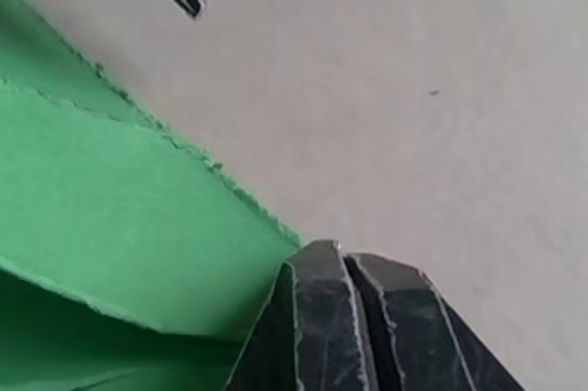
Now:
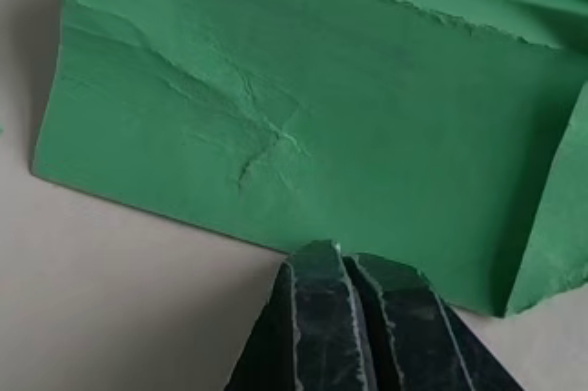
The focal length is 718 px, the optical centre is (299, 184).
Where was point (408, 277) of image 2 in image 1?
on the gripper
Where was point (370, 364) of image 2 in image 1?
on the gripper
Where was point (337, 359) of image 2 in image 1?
on the gripper
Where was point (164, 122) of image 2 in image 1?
out of view
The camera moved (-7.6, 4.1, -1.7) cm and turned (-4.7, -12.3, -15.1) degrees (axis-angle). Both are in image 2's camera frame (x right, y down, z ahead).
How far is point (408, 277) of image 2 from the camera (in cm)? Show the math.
Match in image 1: it moves with the camera, so can't triangulate
Estimated depth ~ 9.6 cm
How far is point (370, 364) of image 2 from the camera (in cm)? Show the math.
Match in image 1: it moves with the camera, so can't triangulate
Estimated depth ~ 7.2 cm
